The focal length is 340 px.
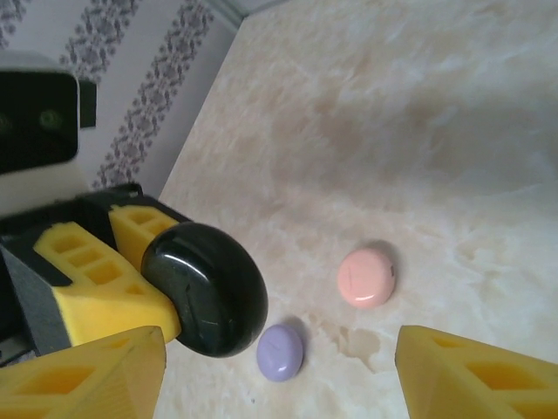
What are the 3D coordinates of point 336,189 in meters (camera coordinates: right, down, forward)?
(0.058, -0.024, 0.353)

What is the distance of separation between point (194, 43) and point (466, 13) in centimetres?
56.1

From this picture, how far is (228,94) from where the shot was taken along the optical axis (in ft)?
2.024

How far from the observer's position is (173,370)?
1.433ft

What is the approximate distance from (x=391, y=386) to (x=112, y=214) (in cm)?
22.1

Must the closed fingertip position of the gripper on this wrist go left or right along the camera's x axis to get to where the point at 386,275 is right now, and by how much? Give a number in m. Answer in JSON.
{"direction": "right", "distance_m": 0.082}

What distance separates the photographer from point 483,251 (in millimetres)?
236

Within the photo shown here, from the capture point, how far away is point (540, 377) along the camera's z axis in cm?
6.4

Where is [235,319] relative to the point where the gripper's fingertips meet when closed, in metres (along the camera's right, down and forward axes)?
(-0.014, -0.002, 0.014)

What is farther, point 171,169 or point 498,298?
point 171,169

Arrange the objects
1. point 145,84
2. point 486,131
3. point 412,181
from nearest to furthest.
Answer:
1. point 486,131
2. point 412,181
3. point 145,84

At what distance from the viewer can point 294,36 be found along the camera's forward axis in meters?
0.525

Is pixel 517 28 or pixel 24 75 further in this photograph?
pixel 517 28

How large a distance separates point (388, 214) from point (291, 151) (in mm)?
170

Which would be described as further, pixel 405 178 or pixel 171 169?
pixel 171 169

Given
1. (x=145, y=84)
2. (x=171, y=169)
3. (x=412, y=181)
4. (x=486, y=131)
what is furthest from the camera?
(x=171, y=169)

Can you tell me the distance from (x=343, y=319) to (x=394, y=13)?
0.339 m

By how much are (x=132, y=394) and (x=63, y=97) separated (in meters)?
0.123

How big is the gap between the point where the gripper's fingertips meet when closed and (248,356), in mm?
286

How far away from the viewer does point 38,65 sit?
131mm

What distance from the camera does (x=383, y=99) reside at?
35.1cm

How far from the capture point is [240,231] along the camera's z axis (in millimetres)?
442

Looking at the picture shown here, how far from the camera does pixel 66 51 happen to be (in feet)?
1.935

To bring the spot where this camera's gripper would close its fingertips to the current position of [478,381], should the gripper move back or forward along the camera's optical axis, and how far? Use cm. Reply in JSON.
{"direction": "back", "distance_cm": 3.0}

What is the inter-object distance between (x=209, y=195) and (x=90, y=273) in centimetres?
41.8

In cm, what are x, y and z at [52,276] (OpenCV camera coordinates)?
(-7.5, 2.1, 11.2)

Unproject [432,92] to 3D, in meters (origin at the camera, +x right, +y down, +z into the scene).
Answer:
(0.141, -0.110, 0.312)
